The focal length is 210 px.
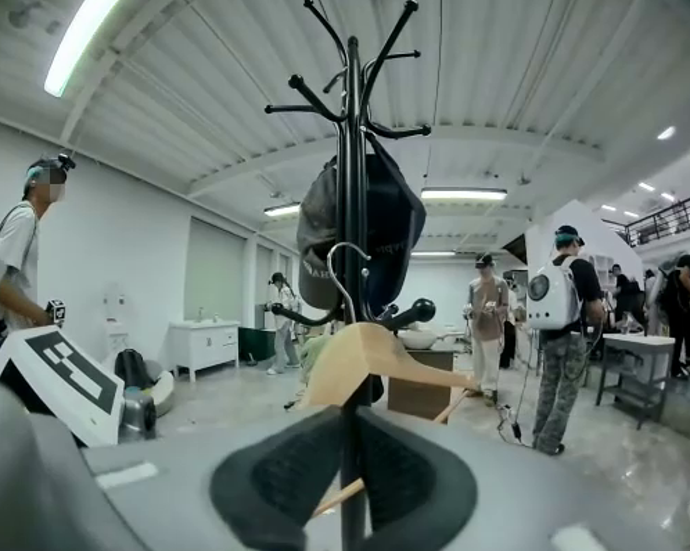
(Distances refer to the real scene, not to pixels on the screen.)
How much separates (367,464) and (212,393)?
9.354 feet

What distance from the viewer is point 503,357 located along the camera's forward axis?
2.961 m

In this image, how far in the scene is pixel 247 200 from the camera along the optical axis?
11.066 feet

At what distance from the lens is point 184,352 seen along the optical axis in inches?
94.90

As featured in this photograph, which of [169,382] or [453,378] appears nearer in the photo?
[453,378]

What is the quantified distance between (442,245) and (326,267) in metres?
4.803

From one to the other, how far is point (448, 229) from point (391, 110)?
314.6 centimetres

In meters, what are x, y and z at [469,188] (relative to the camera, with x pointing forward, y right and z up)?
(2.545, 1.663, 1.217)

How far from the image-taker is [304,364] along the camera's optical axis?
1.671 meters

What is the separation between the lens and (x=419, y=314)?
0.575 ft

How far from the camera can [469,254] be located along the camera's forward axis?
4.490 metres

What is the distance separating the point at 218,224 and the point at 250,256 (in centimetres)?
89.4

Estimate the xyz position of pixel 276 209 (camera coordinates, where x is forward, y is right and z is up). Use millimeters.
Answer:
(3239, -1085, 1061)

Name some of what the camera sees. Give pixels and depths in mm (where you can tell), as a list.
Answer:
- hanger [363, 357]
- stand [352, 130]: 327 mm

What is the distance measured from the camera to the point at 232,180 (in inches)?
101.40

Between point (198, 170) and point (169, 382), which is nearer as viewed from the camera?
point (169, 382)

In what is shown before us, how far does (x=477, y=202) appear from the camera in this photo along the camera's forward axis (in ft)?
10.969

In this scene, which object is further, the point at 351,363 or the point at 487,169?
the point at 487,169
